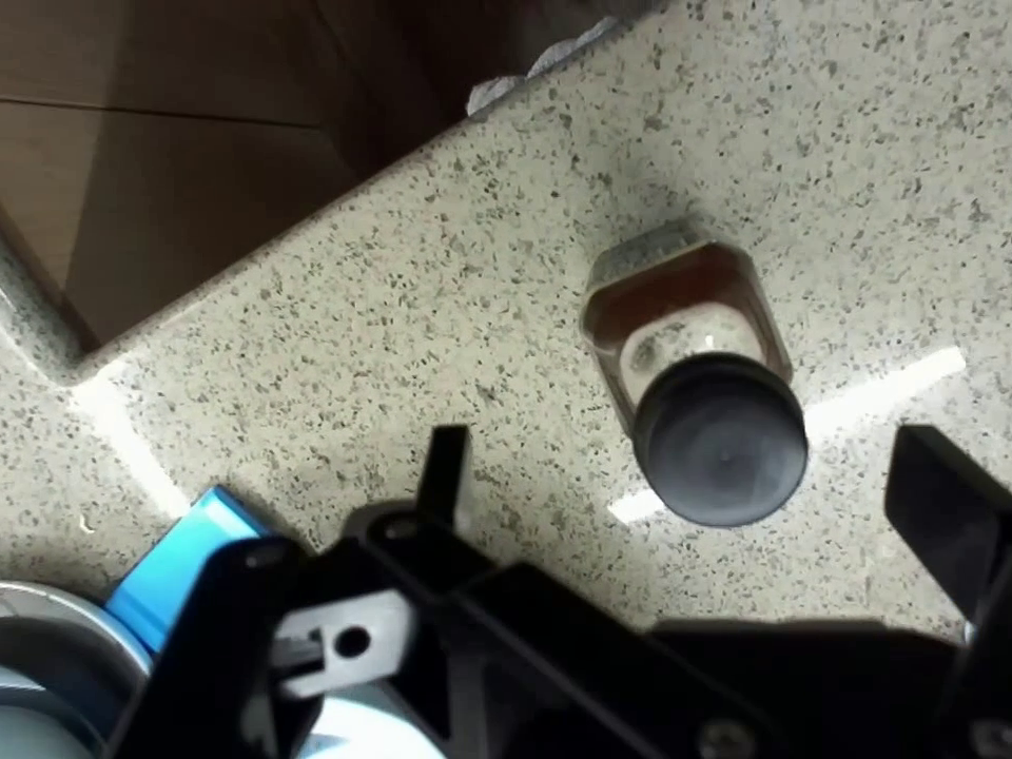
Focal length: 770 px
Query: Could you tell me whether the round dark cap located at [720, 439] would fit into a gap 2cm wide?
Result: No
